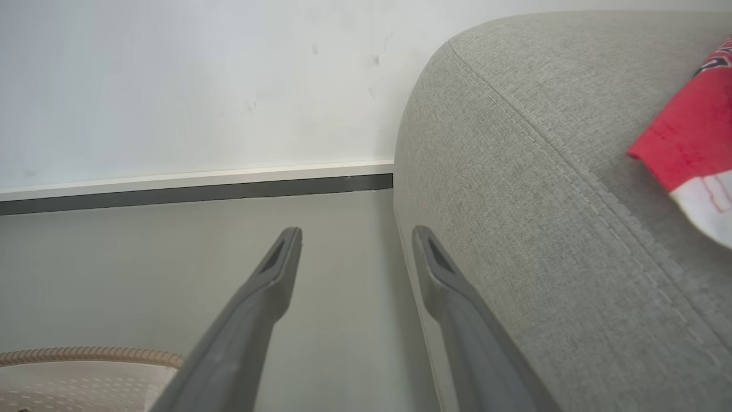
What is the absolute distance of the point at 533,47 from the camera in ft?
0.611

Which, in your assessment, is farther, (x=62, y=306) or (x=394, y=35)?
(x=62, y=306)

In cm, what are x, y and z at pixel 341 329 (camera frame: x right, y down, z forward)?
(-3.3, 15.6, 41.3)

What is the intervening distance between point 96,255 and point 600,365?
74.0cm

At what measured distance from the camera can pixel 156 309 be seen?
44.4 centimetres

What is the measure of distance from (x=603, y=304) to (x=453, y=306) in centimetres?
6.8

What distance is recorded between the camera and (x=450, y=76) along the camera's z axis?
23.3 centimetres

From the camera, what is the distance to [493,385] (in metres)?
0.055

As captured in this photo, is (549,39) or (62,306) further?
(62,306)

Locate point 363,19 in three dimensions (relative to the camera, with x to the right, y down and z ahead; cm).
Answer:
(0.0, -28.5, 37.6)

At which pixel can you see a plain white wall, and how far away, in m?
(200, 86), 0.428 m

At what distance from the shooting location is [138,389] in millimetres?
292

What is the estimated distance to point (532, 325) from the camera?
120mm

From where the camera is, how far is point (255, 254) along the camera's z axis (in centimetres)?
50.7

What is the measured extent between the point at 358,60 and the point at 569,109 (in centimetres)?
35.2

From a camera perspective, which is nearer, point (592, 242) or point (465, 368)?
point (465, 368)

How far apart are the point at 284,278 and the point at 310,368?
34.5 cm

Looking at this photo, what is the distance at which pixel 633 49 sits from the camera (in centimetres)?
15.2
